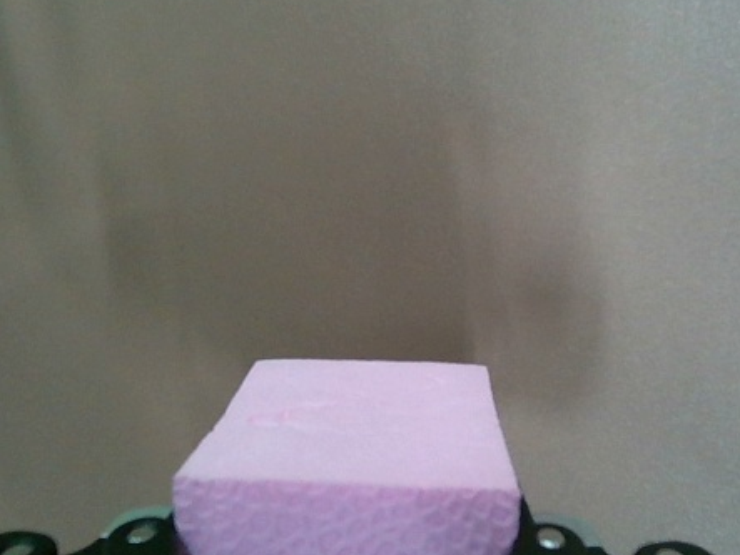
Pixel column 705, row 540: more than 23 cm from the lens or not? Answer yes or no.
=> No.
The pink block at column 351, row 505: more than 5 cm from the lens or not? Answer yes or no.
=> Yes.
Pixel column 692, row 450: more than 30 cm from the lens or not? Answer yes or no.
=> No.
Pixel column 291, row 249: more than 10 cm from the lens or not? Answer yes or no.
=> Yes.
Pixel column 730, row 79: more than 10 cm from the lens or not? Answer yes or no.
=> Yes.
